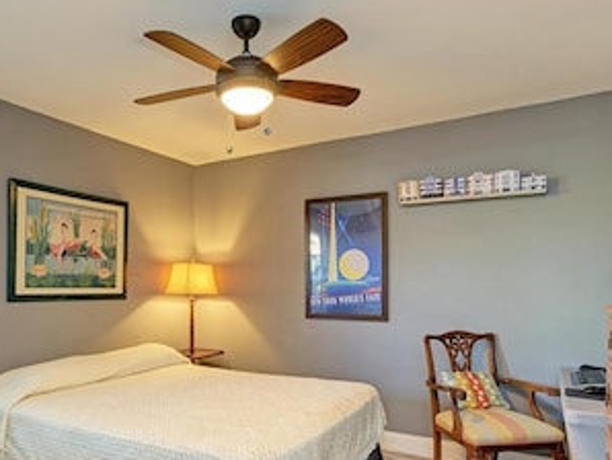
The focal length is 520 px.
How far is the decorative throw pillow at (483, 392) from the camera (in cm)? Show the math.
Endpoints: (451, 374), (507, 408)
Actual size ≈ 44.0 cm
Size in the image = √((507 − 451)² + (408 − 374)²) = 66 px
Depth = focal length × actual size ÷ size in the image = 520 × 44.0 ÷ 66 = 346.7 cm
